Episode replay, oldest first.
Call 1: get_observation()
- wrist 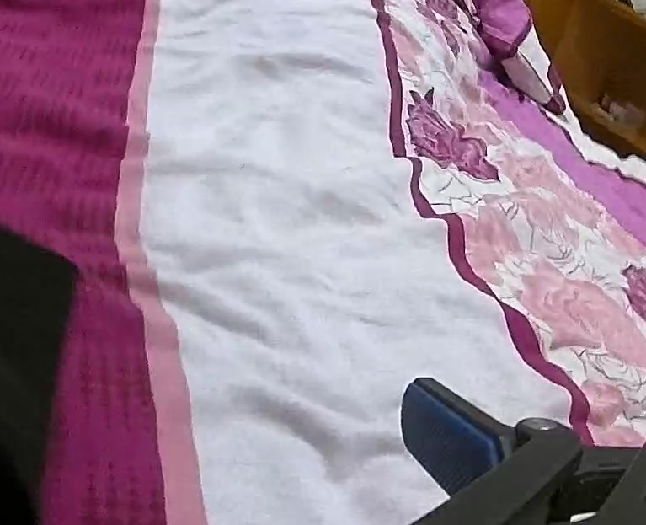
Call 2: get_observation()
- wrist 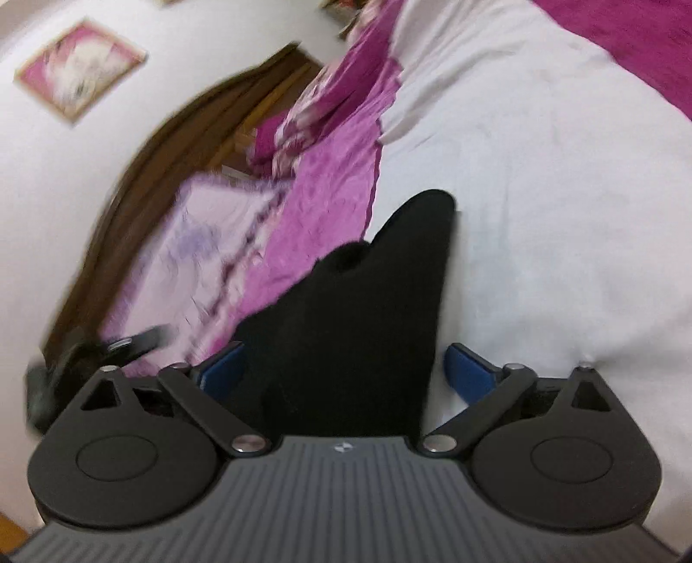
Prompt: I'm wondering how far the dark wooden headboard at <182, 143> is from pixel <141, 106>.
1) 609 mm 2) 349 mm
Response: 2)

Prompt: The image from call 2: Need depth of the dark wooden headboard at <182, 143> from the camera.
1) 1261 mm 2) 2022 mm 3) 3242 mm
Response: 1)

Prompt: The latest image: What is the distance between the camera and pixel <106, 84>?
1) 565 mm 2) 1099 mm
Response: 2)

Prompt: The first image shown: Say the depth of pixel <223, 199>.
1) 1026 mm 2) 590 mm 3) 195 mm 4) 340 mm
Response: 4)

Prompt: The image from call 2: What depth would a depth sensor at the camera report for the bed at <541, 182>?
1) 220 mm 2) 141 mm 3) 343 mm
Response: 2)

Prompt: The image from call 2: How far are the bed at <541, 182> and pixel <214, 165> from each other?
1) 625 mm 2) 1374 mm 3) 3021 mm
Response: 2)

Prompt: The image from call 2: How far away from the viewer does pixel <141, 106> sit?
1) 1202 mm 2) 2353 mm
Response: 1)

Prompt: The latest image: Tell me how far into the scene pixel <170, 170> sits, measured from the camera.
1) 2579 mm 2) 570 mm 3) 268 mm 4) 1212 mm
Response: 4)

